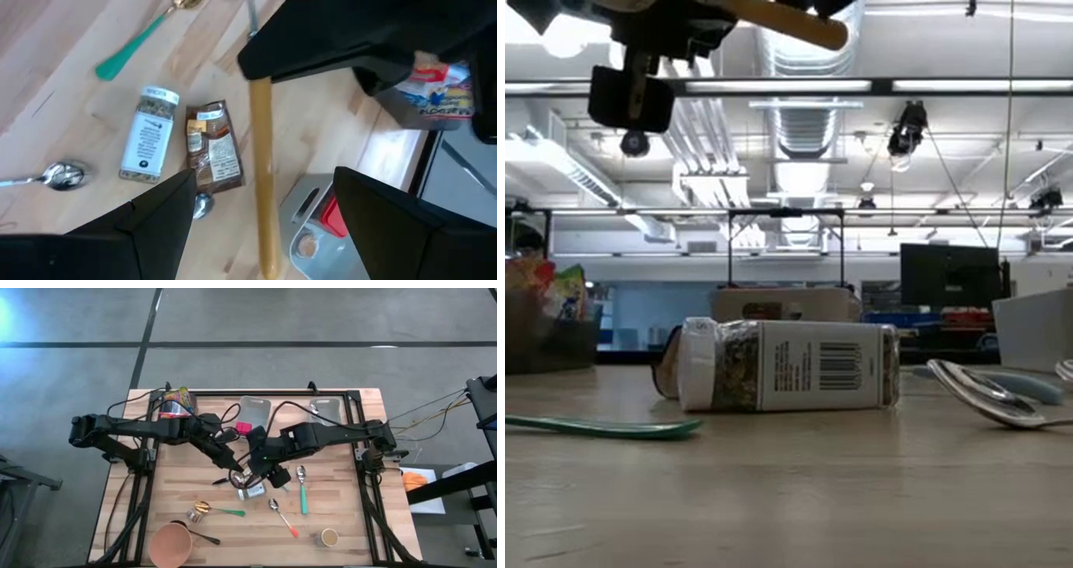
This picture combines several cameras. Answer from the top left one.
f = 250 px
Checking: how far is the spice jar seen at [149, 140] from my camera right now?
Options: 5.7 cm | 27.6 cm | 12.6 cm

27.6 cm

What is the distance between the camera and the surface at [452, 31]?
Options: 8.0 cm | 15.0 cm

8.0 cm

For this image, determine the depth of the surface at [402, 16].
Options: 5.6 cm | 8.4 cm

8.4 cm

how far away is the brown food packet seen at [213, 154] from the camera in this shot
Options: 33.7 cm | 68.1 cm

33.7 cm

